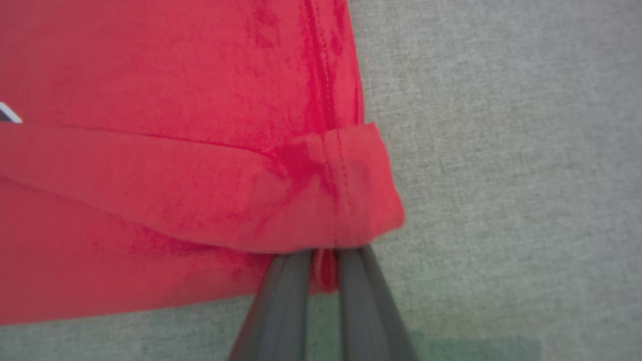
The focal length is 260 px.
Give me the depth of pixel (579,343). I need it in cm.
8.8 cm.
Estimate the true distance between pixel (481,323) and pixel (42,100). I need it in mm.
188 mm.
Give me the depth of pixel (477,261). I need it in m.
0.092 m.
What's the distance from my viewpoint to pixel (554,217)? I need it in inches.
3.7 in.
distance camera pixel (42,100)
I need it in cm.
10.0 cm.
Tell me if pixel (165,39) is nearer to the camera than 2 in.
No.
